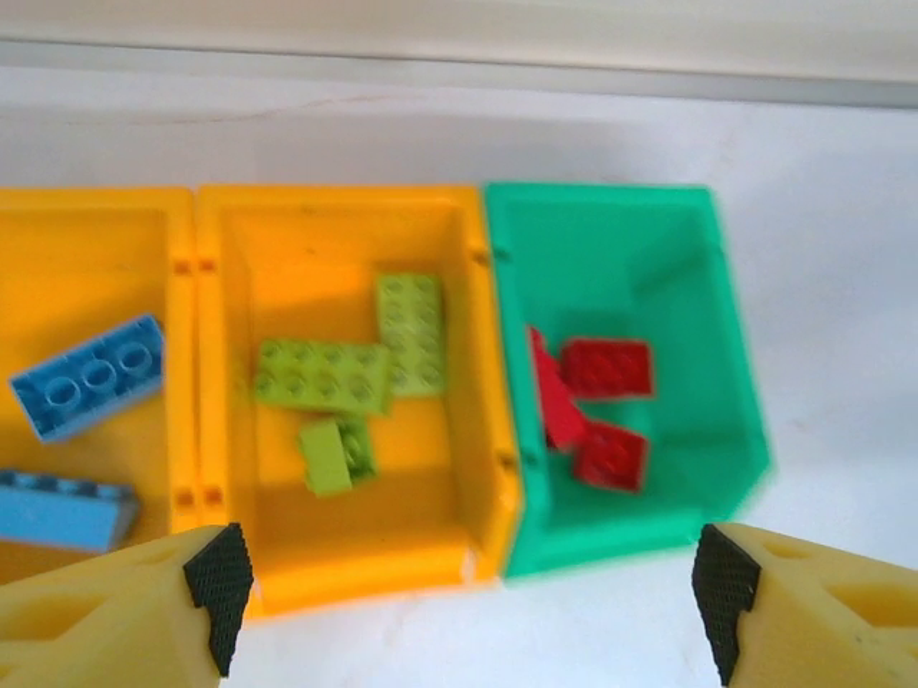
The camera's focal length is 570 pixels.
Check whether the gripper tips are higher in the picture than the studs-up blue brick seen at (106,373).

no

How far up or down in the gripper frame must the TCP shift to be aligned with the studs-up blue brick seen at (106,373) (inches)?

down by 2.0

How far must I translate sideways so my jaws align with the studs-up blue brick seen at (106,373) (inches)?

left by 6.5

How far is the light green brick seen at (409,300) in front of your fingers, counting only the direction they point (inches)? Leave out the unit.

8.0

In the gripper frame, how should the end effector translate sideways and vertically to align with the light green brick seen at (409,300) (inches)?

left by 1.1, down by 1.3

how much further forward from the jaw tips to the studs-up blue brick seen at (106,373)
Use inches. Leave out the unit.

6.1

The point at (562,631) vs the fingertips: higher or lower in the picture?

lower

